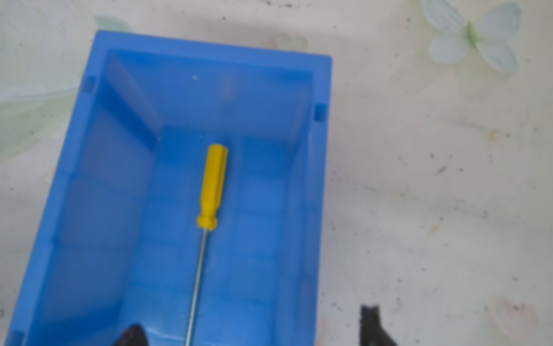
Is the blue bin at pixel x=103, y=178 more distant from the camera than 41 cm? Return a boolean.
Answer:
false
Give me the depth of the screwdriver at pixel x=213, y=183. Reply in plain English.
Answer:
About 26.9 cm from the camera.
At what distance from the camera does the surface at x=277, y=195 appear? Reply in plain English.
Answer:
Roughly 28.7 cm.
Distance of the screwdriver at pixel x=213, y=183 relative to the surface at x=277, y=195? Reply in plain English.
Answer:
Best guess: 5.8 cm.
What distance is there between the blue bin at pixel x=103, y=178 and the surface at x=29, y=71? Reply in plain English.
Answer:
About 19.7 cm apart.
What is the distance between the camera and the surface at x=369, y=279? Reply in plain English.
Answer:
It's roughly 27.5 cm from the lens.
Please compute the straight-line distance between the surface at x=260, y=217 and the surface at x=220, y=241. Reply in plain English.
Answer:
Straight line: 4.0 cm.
